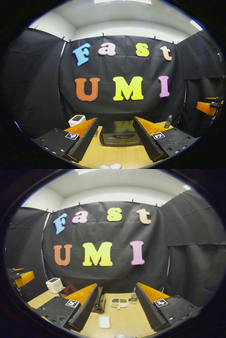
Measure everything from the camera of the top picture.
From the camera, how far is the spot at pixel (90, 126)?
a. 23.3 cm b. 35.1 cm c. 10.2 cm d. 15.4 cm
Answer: c
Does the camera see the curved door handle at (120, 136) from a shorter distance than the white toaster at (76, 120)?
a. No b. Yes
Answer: b
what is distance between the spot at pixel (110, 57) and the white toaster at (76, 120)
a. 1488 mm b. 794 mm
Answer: b
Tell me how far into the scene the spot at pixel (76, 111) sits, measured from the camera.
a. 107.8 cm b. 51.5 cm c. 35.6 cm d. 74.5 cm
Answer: d
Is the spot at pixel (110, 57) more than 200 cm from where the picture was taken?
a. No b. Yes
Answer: a
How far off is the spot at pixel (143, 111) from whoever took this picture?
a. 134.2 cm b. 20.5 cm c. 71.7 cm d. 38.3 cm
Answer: c
